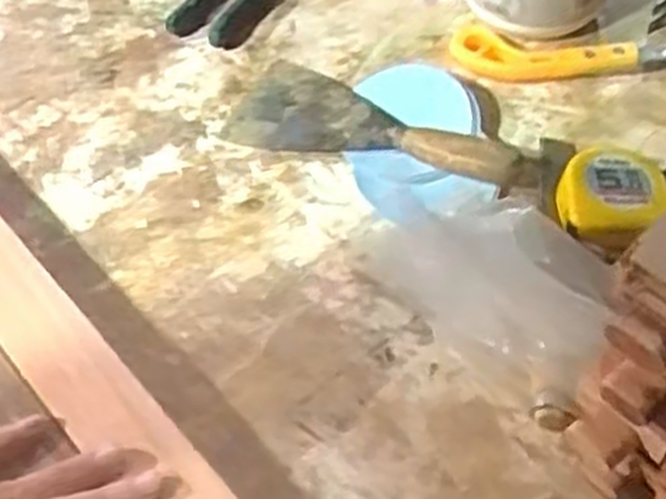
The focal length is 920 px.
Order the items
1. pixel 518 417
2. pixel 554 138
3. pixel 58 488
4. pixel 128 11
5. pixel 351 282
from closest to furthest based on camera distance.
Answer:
pixel 58 488 < pixel 518 417 < pixel 351 282 < pixel 554 138 < pixel 128 11

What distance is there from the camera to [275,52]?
27.08 inches

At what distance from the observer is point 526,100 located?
64.9 cm

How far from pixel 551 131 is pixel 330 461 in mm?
286

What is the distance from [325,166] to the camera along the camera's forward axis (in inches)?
24.17

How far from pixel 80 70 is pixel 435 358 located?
347 mm

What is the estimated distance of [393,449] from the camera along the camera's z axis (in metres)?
0.497

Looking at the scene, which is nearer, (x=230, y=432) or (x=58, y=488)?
(x=58, y=488)

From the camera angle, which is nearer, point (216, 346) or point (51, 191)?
point (216, 346)

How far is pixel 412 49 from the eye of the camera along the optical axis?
0.688 meters

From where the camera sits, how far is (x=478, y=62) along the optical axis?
26.18 inches

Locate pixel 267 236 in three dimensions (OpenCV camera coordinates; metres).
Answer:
(-0.042, -0.008, 0.586)

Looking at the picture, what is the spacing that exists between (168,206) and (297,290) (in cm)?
11.1

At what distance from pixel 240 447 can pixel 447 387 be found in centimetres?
12.0

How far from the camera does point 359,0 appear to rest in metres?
0.722

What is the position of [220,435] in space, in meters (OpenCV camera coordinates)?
(-0.062, 0.102, 0.507)

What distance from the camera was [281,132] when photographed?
632 millimetres

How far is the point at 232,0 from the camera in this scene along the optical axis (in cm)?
72.3

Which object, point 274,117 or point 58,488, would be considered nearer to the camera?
point 58,488

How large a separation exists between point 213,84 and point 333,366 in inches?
9.82

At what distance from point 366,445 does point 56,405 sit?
165 millimetres

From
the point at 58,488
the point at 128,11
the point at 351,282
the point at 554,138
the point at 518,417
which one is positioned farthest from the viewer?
the point at 128,11

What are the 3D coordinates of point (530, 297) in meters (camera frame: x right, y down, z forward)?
(0.106, 0.026, 0.492)
